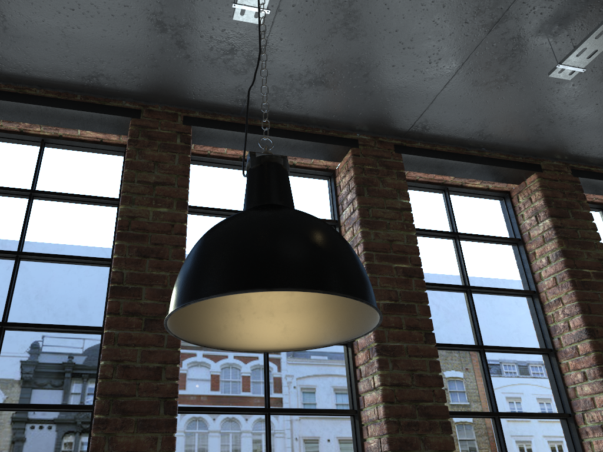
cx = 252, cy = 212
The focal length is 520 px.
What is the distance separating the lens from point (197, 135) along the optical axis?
280cm

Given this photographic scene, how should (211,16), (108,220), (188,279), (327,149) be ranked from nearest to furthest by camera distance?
(188,279)
(211,16)
(108,220)
(327,149)

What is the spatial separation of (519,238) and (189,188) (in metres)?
2.06

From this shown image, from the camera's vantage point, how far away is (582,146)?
10.3 ft

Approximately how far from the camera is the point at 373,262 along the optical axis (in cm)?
261

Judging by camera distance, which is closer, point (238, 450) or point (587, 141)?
point (238, 450)

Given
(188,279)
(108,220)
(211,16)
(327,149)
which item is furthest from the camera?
(327,149)

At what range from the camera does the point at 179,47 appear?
2.40 m

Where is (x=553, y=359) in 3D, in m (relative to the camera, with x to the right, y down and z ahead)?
(1.68, 0.82, 2.89)

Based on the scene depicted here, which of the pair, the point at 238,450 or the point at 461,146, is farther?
the point at 461,146

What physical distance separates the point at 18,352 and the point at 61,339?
7.2 inches

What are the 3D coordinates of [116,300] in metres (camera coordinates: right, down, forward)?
(-0.58, 0.38, 2.22)

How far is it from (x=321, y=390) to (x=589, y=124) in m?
2.14

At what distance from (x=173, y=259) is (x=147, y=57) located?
962mm

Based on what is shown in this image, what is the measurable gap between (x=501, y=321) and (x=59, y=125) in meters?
2.67

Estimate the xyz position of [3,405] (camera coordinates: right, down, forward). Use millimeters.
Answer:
(-1030, 798, 2150)

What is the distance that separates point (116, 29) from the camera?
2.30 meters

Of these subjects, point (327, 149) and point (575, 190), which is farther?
point (575, 190)

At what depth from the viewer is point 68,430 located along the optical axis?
7.19 feet

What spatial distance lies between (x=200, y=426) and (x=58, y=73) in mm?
1804

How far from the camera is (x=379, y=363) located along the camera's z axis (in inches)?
92.8

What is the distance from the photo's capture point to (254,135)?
2809 mm

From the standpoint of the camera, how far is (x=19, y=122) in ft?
8.80
